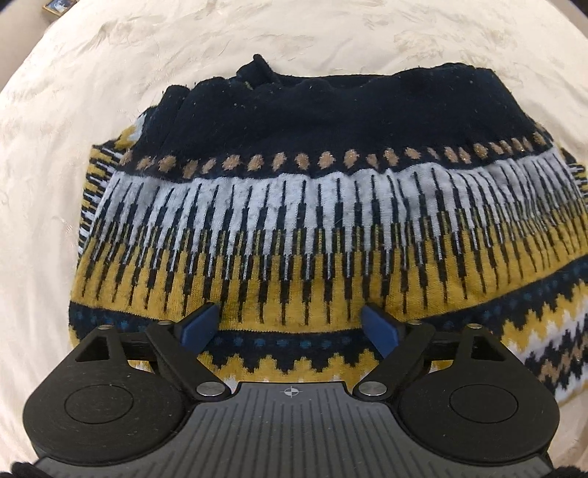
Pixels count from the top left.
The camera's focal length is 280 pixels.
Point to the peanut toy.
Not found
What's the z-distance of the cream bedspread near (74, 110) from the camera? I need it in millimeters. Digits only.
203
Locate the small knitted sweater with one point.
(294, 228)
